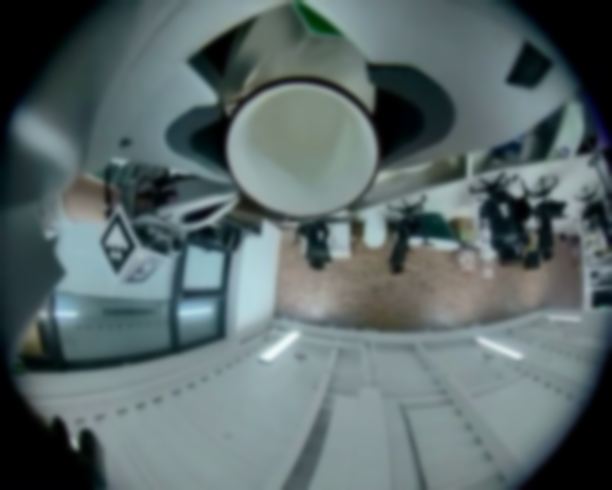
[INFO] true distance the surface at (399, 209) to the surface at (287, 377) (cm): 338
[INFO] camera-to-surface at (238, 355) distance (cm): 217
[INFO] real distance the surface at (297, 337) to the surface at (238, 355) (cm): 118
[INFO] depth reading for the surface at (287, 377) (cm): 182
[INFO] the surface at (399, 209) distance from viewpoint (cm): 224
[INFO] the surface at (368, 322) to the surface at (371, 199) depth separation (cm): 243
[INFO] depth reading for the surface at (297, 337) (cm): 258
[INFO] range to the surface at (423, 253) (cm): 267
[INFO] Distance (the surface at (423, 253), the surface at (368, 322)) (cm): 197
